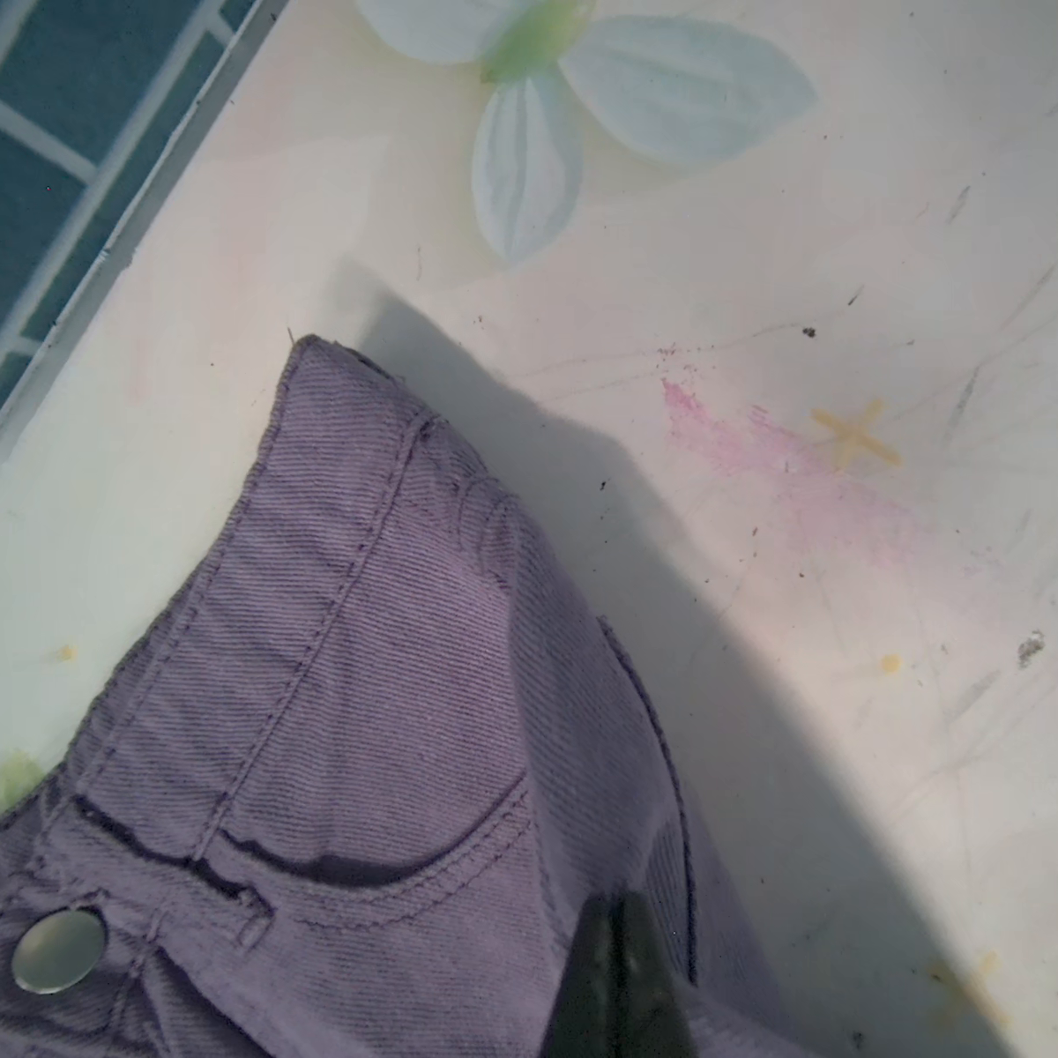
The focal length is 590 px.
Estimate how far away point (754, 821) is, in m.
0.154
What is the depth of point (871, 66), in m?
0.145
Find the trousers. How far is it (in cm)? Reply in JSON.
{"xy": [355, 687], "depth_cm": 15.5}
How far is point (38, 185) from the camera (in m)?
0.186
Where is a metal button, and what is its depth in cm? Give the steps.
Location: (58, 950)
Edges: (33, 924), (83, 978)
Apparent span = √((83 - 33)² + (978 - 924)²) = 74 px
Real span ≈ 2.0 cm
Depth = focal length · real span / apparent span = 590 · 2.0 / 74 = 15.9 cm
